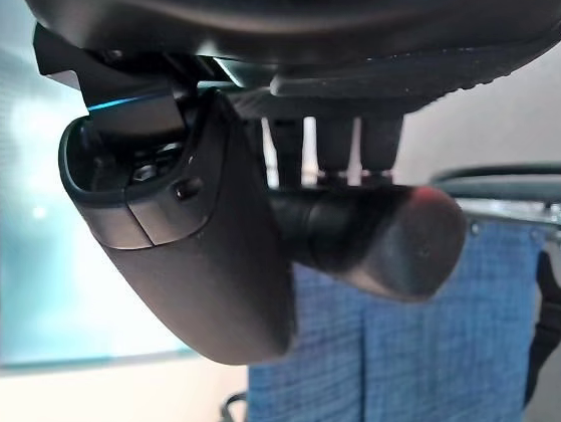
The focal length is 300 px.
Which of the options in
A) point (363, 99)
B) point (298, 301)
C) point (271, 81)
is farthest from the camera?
point (298, 301)

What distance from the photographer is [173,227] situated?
0.193ft

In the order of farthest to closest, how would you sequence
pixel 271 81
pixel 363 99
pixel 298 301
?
pixel 298 301, pixel 363 99, pixel 271 81

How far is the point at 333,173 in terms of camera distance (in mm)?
136

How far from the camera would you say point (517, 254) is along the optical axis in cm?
38.2

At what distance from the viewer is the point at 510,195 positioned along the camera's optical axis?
342 millimetres

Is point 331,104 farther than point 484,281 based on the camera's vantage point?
No

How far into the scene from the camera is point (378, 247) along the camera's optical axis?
8.5 cm

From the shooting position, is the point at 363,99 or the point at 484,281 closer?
the point at 363,99

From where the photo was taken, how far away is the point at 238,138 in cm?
6.8

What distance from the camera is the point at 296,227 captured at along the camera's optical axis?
10.8cm

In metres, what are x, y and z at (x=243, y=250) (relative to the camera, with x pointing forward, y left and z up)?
(0.071, 0.008, -0.009)

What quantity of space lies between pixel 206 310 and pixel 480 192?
407 mm

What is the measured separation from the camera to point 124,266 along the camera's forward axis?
2.60 inches

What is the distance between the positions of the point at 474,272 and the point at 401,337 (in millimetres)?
126

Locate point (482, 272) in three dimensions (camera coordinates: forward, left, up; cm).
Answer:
(35.7, -24.4, -7.5)

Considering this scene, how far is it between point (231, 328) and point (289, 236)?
39 mm

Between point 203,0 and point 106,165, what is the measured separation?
37 millimetres

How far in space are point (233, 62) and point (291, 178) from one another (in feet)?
0.26

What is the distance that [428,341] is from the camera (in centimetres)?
32.2

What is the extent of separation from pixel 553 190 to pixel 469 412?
0.27 metres

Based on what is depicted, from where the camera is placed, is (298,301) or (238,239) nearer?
(238,239)

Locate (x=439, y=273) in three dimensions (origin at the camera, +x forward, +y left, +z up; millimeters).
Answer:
(90, -48, -19)
